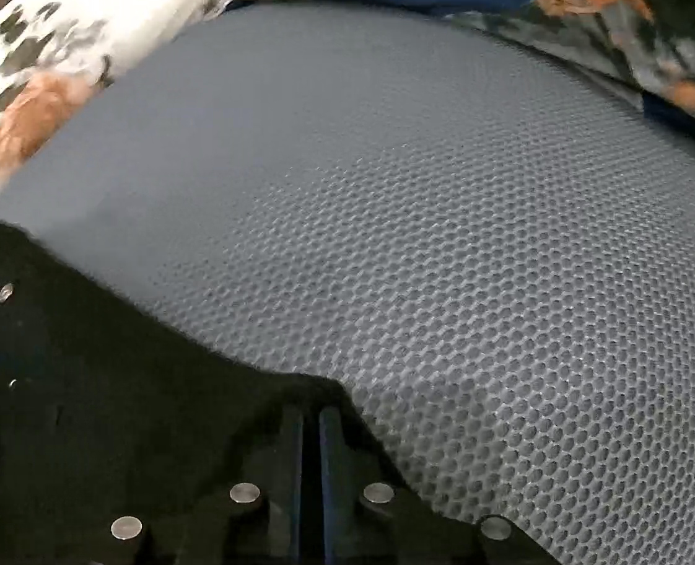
Q1. How much distance separates the camera from point x=456, y=373, in inches?
A1. 5.1 inches

Q2. From the camera, how far is point x=585, y=57, in inches?
A2. 7.4 inches

Q3. When you look at this picture and think about how far things are from the camera, which would you say is nearer, point x=227, y=354 or point x=617, y=413?
A3. point x=617, y=413

